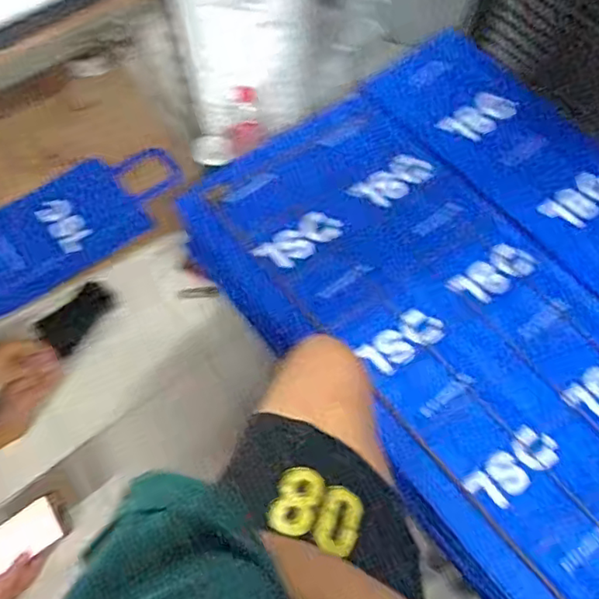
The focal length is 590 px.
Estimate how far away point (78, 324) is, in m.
1.234
